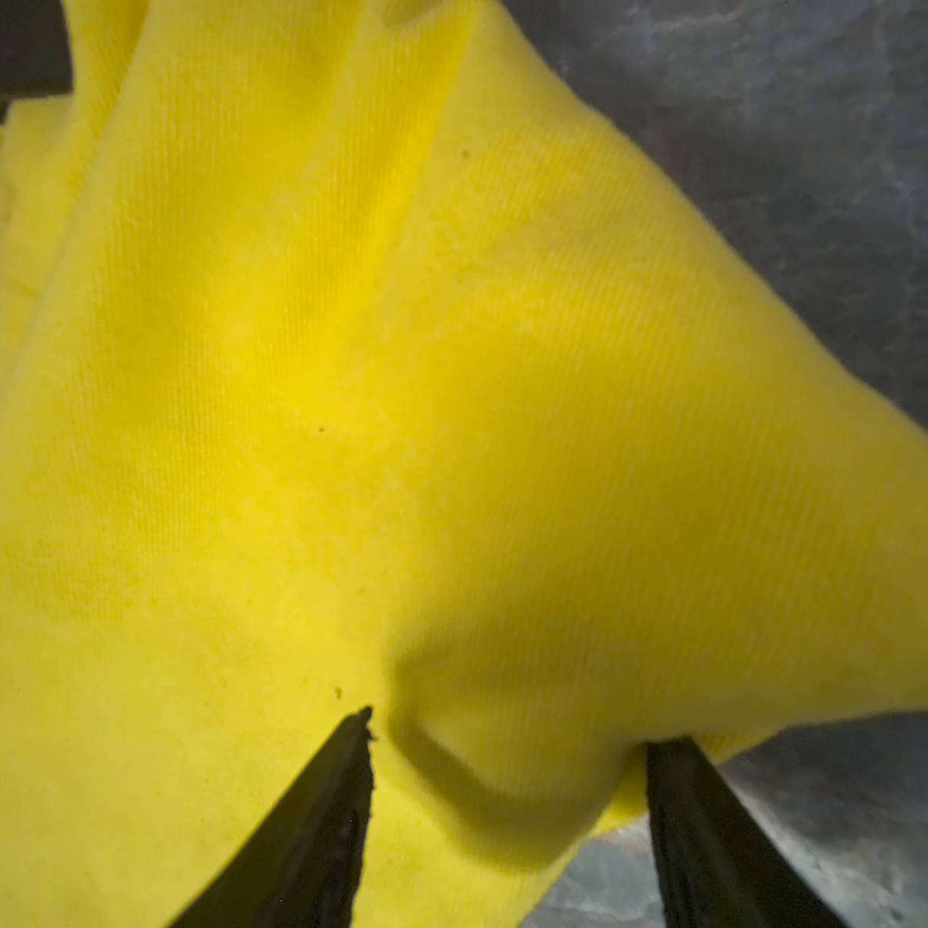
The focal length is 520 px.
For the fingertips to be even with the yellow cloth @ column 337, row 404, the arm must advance 3.3 cm.
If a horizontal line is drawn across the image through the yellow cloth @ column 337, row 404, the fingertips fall below it.
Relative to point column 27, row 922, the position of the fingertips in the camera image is higher.
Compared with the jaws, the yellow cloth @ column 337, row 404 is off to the left.
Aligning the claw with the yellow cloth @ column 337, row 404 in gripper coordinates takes 3.3 cm to the left and 5.1 cm up.
